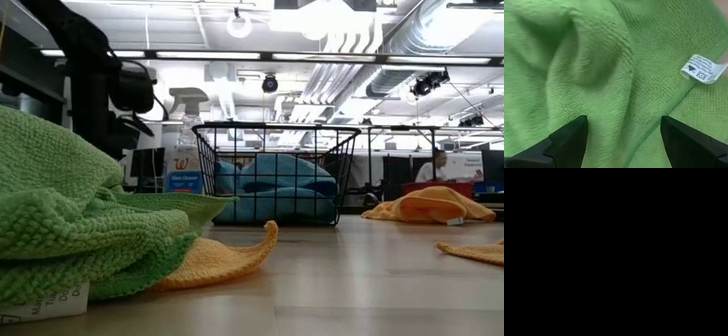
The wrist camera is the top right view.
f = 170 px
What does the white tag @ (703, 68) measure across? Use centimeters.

2.4 cm

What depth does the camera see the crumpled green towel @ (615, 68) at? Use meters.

0.104 m

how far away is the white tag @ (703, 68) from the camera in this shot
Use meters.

0.119 m

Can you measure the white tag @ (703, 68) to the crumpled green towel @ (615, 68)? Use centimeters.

6.4 cm

